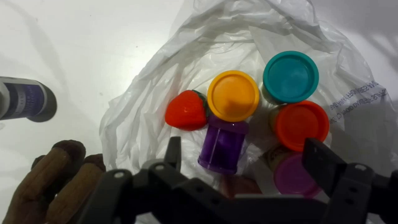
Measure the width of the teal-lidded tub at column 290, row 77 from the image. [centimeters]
5.3 cm
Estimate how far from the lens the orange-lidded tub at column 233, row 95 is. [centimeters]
22.7 cm
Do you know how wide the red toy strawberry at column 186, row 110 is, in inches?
1.7 in
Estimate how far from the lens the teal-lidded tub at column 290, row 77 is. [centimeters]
22.5 cm
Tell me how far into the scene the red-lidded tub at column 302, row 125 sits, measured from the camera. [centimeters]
23.0 cm
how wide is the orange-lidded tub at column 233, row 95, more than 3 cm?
Yes
